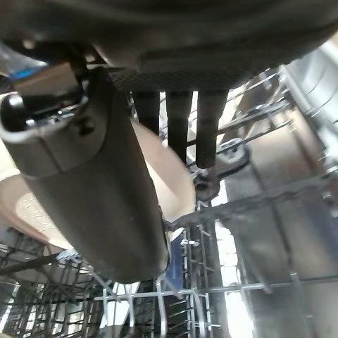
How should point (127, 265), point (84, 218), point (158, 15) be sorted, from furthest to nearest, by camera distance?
point (127, 265) > point (84, 218) > point (158, 15)

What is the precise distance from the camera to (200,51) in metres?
0.052

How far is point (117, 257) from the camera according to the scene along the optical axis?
8.5 centimetres

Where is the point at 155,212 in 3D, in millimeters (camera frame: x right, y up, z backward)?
(-5, -17, -82)

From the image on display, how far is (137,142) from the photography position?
6.7 centimetres

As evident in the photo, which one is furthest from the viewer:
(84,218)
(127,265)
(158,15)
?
(127,265)

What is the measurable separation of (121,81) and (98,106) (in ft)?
0.087

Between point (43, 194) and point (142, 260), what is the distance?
57 mm

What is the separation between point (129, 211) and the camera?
0.068m

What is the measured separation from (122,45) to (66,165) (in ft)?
0.101

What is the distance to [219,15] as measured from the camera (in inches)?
1.73

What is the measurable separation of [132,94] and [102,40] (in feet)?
0.182

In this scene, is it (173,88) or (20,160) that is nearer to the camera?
(20,160)

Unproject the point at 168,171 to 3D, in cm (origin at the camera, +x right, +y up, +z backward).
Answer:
(-0.1, -0.2, -13.3)

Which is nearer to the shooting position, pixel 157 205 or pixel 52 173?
pixel 52 173

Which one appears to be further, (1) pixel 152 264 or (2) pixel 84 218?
(1) pixel 152 264

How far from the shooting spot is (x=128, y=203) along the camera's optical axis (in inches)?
2.61

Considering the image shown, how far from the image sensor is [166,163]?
13.1 centimetres

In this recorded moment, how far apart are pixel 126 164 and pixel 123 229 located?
25 mm

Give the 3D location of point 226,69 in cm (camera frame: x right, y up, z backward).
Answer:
(1.7, 2.9, -6.5)

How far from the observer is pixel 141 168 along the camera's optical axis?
6.8 centimetres

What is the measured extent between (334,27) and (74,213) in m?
0.079

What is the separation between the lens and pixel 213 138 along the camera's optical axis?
138mm
